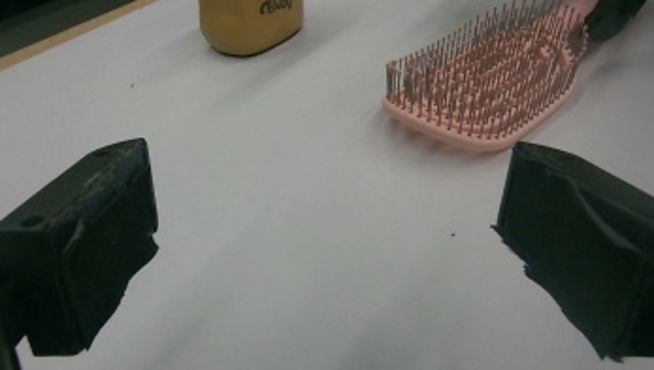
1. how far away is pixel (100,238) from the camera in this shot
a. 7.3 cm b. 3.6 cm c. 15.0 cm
a
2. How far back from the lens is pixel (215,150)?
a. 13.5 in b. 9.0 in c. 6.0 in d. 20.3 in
b
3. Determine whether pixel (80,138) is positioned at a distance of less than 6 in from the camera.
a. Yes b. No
b
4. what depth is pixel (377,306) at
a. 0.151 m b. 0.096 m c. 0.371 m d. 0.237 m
a
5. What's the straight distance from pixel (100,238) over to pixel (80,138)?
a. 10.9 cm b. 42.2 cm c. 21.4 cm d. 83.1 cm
c
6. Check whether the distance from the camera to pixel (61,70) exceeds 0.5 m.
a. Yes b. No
b
